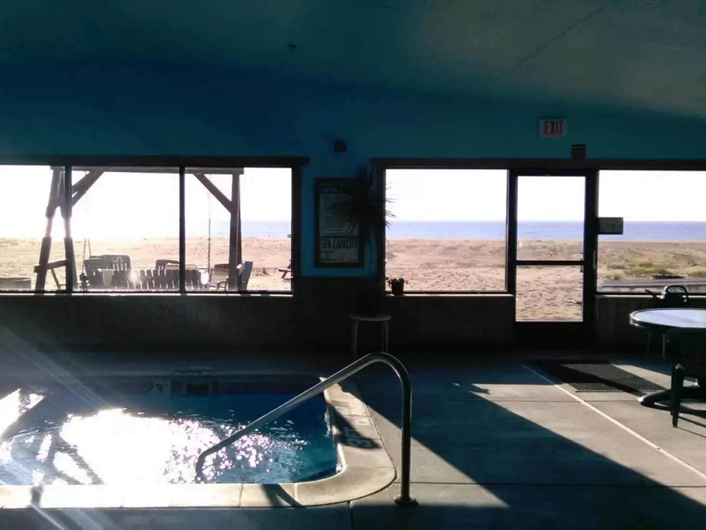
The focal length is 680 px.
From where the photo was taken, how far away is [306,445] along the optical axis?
5.42 metres

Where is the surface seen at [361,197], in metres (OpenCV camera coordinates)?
(0.08, -0.71, 7.15)

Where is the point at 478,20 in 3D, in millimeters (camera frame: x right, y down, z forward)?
(868, -1689, 4759)

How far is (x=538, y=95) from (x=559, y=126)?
60 cm

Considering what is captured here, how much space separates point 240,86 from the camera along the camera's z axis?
719 cm

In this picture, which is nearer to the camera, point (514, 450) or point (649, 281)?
point (514, 450)

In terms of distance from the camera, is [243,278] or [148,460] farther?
[243,278]

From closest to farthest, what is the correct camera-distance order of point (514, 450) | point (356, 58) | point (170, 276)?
point (514, 450) < point (356, 58) < point (170, 276)

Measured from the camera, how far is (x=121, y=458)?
4.90 metres

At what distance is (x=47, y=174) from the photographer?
727 cm

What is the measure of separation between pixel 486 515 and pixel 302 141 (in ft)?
15.8

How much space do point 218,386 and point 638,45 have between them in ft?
14.2

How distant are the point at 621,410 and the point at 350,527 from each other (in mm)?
2940

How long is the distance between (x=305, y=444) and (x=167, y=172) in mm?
3521

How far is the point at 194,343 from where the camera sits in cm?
724

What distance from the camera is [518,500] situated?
11.7 ft

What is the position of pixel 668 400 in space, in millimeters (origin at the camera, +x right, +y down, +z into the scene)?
(2466, 1062, 5464)

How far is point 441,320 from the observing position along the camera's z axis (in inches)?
294

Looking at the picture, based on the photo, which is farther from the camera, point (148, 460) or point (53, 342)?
point (53, 342)

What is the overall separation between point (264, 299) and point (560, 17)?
4.10 metres

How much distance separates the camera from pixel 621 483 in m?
3.82

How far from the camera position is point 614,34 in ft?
15.9

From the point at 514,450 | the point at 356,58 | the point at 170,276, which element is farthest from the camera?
the point at 170,276
